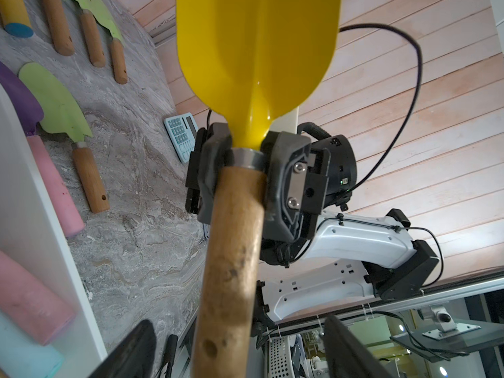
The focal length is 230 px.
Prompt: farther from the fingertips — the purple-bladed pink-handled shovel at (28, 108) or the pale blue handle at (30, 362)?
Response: The purple-bladed pink-handled shovel.

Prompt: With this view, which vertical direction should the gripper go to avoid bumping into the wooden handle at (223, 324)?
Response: Down.

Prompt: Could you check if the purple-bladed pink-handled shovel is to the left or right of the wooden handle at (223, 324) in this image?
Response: Left.

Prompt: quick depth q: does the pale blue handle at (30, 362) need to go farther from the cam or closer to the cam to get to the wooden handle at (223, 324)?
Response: Closer.

